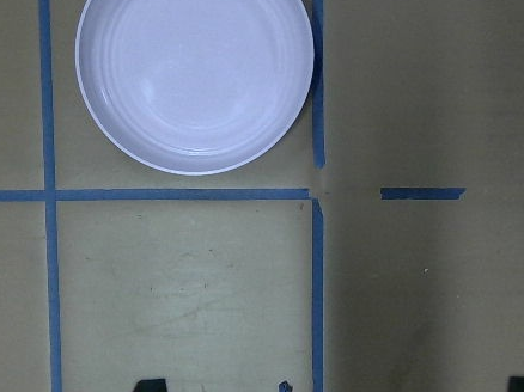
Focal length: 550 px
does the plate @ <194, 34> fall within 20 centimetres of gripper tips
No
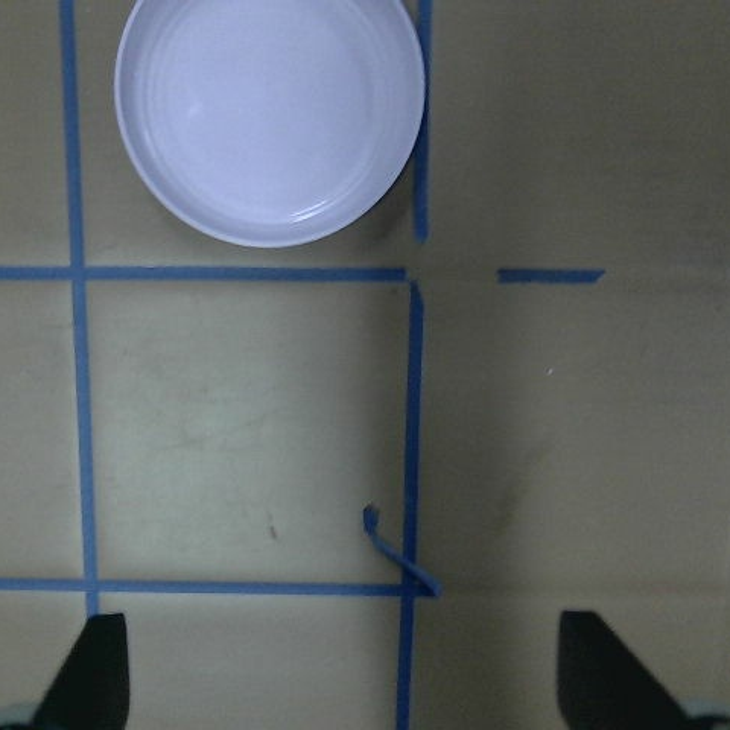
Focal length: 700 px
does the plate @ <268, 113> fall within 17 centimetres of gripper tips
No
